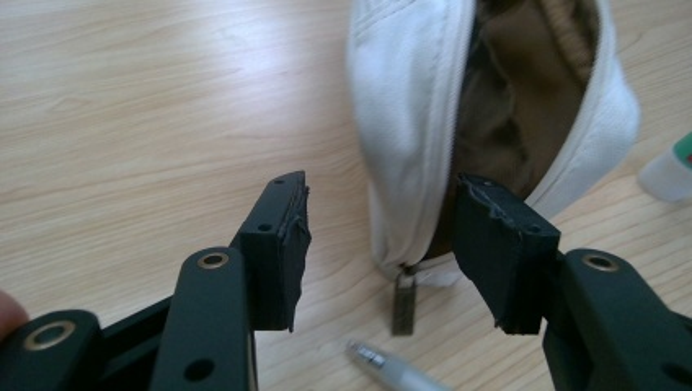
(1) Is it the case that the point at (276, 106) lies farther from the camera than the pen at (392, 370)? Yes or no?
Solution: Yes
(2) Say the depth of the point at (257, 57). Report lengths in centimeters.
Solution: About 24.6 cm
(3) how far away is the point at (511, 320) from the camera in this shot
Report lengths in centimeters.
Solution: About 7.9 cm
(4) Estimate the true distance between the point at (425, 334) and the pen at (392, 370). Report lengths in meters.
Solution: About 0.025 m
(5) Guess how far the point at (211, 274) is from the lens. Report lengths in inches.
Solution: About 2.7 in
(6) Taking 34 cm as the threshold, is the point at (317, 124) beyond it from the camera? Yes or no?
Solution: No
